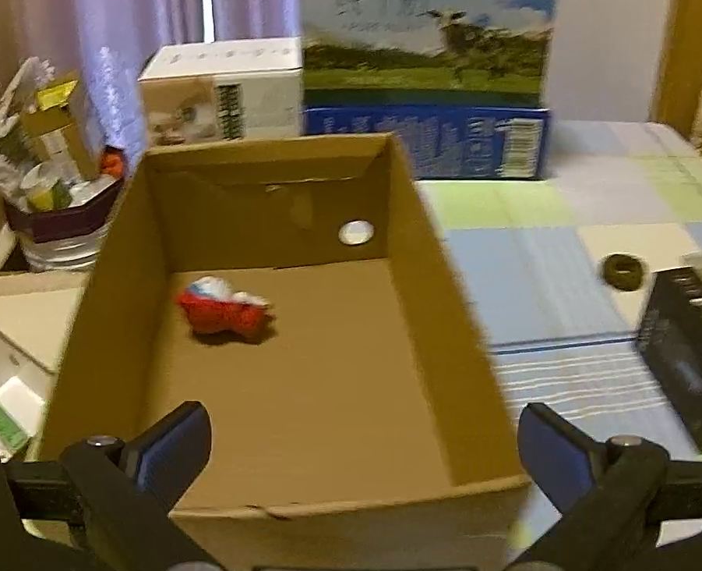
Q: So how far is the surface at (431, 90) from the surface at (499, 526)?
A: 49.1 centimetres
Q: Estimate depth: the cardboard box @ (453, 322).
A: 33.0 centimetres
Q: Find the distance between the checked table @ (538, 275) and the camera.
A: 53.4 centimetres
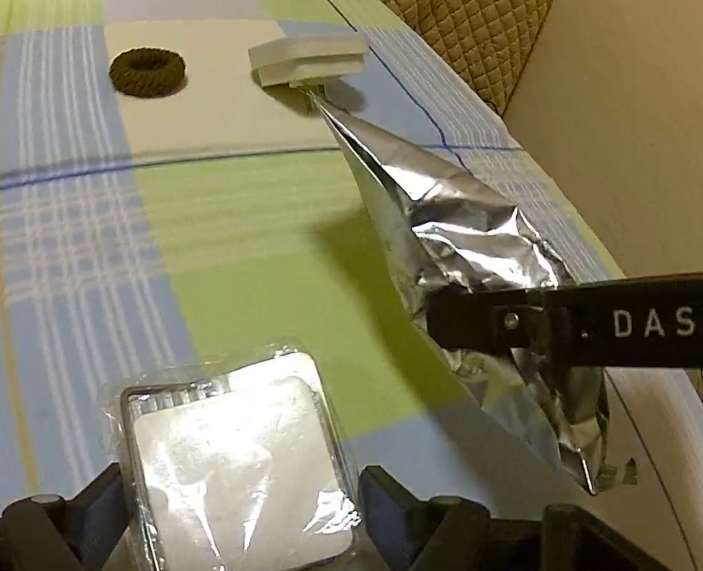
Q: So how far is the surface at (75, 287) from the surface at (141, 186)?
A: 7.2 centimetres
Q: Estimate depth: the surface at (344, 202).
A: 30.1 centimetres
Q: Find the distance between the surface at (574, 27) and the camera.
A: 81.9 centimetres
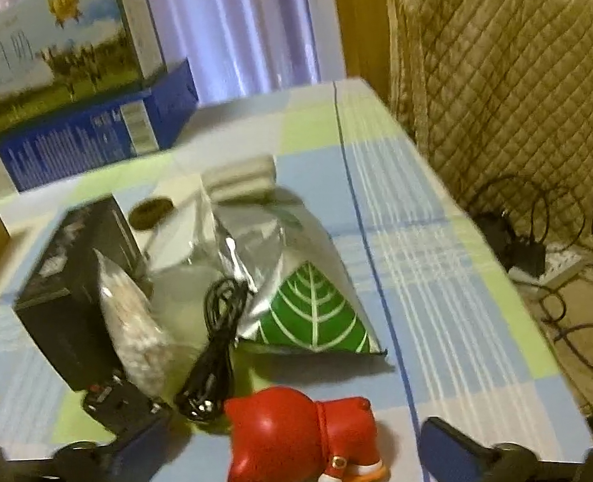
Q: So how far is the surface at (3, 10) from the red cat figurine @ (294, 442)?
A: 64.7 centimetres
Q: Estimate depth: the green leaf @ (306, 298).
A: 25.0 centimetres
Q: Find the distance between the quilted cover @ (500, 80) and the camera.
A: 66.3 centimetres
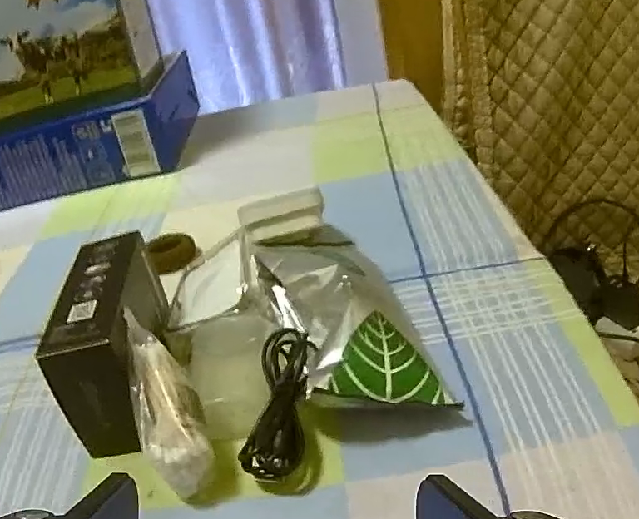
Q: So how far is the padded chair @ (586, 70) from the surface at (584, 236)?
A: 24.9 centimetres
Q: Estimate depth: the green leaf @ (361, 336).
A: 33.4 centimetres
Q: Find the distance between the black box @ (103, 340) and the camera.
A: 30.3 centimetres
